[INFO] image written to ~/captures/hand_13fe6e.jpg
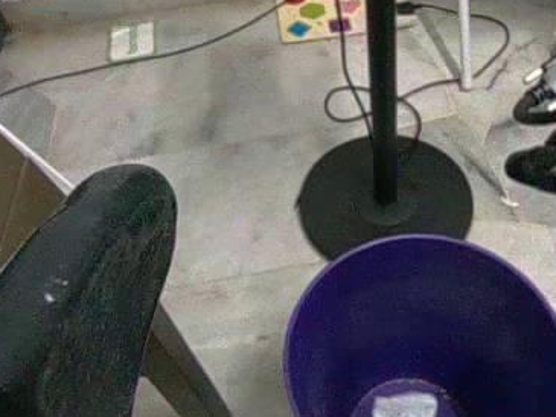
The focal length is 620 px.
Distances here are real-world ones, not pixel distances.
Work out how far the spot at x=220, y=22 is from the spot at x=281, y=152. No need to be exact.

42 cm

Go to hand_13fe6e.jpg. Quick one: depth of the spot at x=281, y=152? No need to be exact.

114 cm

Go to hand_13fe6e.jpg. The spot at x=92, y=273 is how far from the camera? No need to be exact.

7 cm

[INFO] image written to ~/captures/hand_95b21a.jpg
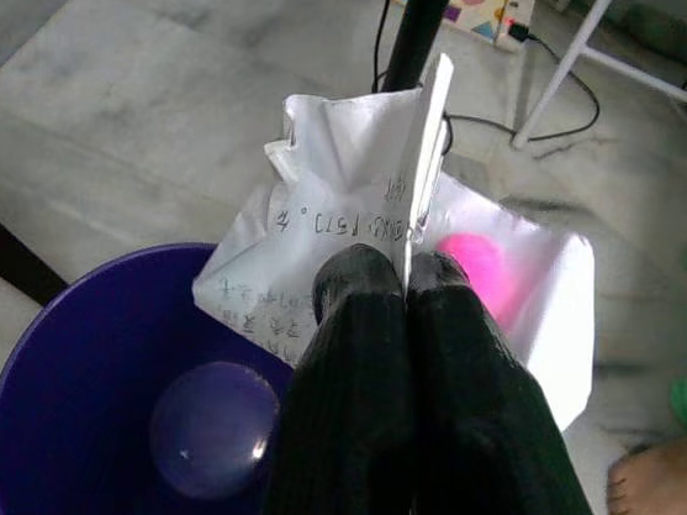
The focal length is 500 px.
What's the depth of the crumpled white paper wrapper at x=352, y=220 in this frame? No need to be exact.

13 cm

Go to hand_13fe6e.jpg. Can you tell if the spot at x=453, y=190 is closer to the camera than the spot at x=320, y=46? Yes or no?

yes

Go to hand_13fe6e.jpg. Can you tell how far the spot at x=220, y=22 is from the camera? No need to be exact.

138 cm

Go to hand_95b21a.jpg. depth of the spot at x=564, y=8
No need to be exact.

104 cm

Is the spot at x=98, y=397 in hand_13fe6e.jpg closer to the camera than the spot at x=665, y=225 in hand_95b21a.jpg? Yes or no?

yes

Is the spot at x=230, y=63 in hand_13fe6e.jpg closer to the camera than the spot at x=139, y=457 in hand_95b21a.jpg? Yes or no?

no

